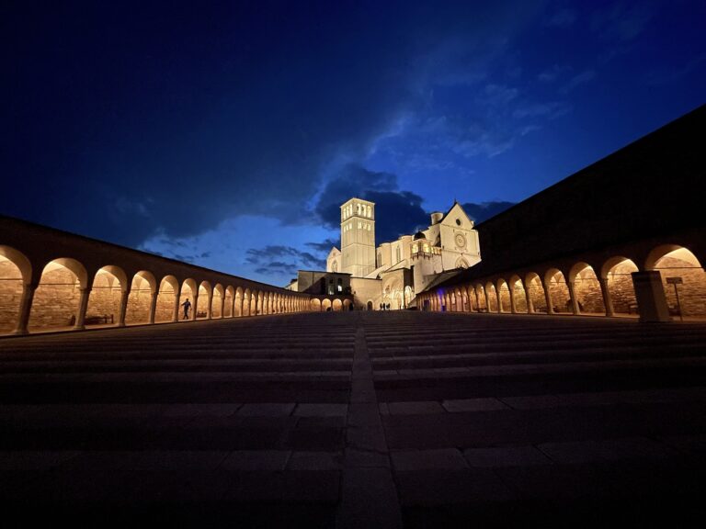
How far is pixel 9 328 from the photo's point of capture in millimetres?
13898

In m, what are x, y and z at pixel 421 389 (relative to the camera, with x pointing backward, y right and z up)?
(-3.30, 0.78, -1.44)

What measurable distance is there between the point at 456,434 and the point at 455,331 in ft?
24.0

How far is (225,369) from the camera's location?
14.6 feet

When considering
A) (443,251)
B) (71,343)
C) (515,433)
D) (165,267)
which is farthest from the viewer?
(443,251)

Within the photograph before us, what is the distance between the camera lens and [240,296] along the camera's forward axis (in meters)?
29.3

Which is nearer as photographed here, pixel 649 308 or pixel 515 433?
pixel 515 433

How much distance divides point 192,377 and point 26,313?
482 inches

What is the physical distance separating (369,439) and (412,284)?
48.9 m

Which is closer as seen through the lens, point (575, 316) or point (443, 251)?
point (575, 316)

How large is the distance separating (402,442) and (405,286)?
166 feet

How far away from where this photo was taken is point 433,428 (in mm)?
2287

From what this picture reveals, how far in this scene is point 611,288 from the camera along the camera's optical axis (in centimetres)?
1642

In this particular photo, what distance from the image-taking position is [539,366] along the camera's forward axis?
4113 millimetres

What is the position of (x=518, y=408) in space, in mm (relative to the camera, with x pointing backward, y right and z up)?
(-2648, 1524, -1322)

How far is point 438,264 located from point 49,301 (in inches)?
1801

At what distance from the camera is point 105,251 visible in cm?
1376

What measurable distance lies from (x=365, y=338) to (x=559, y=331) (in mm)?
5492

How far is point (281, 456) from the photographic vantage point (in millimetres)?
1880

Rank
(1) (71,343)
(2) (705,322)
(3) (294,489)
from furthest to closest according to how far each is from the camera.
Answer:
(2) (705,322) > (1) (71,343) > (3) (294,489)

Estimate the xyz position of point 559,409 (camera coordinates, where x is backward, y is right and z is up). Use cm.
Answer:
(-258, 185, -130)

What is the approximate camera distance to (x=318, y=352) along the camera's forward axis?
5957 mm

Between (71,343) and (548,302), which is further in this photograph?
(548,302)
